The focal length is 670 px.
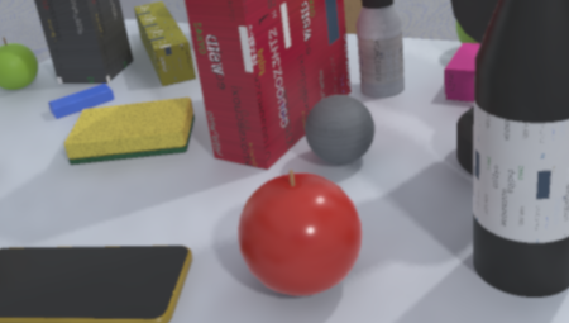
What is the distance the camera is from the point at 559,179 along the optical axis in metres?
0.365

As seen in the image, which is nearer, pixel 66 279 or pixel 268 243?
pixel 268 243

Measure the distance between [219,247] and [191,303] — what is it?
57 mm

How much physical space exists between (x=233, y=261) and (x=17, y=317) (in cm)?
14.5

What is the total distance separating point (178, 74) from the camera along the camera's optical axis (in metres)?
0.747

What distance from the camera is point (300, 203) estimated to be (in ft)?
1.289

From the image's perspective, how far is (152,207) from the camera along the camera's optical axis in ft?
1.756

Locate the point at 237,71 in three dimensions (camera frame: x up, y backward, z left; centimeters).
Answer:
(7.1, -52.6, 3.8)

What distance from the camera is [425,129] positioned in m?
0.593

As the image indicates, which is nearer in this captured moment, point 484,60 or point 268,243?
point 484,60

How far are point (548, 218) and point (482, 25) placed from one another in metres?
0.148

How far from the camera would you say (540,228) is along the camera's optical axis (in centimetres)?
38.1

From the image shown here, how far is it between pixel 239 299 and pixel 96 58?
43.6 cm

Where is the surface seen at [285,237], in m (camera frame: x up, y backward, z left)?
(-0.043, -0.387, 0.000)

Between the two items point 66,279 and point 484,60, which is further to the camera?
point 66,279

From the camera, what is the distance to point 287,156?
1.904 feet

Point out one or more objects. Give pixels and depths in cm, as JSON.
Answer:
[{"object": "phone", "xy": [73, 288], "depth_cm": 44.5}, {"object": "bottle", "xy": [379, 44], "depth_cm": 62.9}, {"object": "ball", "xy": [339, 129], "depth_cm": 52.3}, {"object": "box", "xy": [264, 15], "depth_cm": 51.8}]

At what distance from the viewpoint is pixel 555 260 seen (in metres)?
0.393
